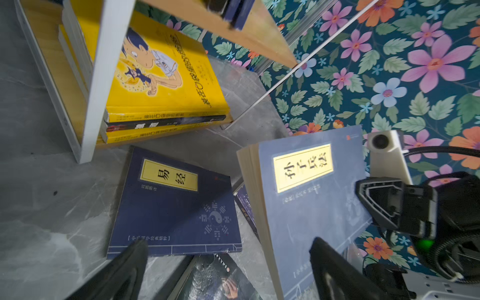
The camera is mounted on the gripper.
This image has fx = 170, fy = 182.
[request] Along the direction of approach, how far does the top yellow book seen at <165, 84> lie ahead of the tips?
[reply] approximately 19 cm
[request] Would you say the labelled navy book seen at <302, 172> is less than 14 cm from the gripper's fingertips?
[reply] yes
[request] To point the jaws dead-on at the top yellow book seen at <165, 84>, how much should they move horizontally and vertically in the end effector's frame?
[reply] 9 cm left and 6 cm up
